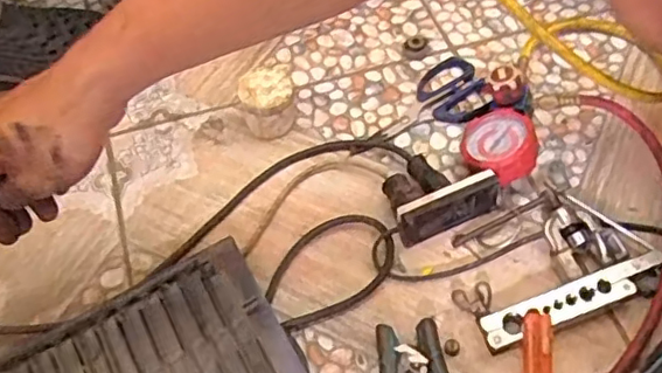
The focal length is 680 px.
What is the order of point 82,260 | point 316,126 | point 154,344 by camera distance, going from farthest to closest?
point 316,126 → point 82,260 → point 154,344

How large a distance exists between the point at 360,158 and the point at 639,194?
27.7 centimetres

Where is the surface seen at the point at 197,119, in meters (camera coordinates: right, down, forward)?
(-0.143, -0.072, 0.734)

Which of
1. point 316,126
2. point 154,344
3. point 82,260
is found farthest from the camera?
point 316,126

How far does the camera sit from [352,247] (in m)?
0.63

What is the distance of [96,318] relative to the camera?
0.57 meters

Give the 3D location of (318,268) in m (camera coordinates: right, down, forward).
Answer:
(-0.011, 0.075, 0.622)

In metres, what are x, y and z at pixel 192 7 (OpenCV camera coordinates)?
(-0.074, -0.095, 0.360)

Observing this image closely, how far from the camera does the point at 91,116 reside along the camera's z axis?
39.8 cm

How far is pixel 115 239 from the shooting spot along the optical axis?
25.56 inches

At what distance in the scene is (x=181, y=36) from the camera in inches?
14.69

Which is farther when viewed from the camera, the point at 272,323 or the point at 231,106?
the point at 231,106

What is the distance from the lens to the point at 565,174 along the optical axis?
0.67 meters

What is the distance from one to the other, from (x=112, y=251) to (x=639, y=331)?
1.561 ft

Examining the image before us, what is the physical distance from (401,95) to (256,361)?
0.34 metres

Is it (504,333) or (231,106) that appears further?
(231,106)

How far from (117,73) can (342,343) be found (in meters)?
0.31

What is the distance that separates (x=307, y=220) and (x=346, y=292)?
0.272 feet

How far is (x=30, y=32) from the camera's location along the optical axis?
71.3 cm

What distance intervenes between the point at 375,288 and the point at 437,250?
0.07m

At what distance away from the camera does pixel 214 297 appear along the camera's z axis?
22.68 inches

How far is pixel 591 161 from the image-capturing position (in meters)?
0.68

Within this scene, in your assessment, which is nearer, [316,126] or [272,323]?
[272,323]
